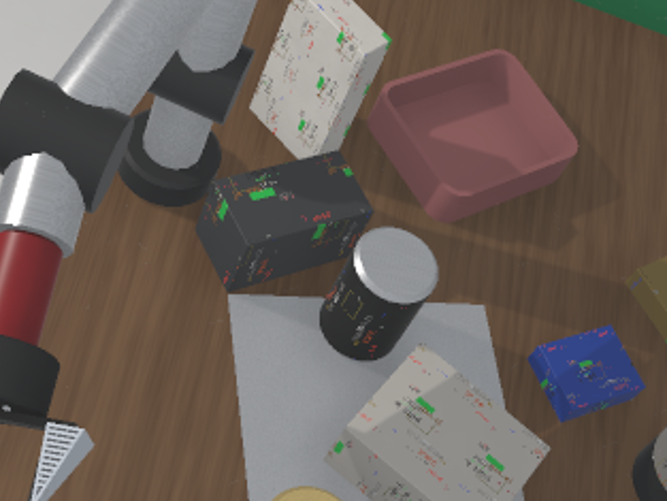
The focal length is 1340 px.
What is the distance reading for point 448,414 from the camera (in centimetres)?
109.7

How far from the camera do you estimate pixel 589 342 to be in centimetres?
122.9

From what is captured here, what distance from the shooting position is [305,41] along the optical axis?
3.895 feet

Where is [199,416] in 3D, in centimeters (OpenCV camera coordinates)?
(-11.0, 13.6, 110.1)

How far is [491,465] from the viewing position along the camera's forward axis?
108.2cm

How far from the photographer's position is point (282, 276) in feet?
3.934

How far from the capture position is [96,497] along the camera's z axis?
1.038 m

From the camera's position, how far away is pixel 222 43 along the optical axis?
41.86 inches

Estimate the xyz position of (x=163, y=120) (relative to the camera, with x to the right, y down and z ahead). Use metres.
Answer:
(-0.142, -0.108, 1.141)

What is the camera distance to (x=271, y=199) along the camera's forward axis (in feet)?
3.762

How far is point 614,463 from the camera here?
119.6cm
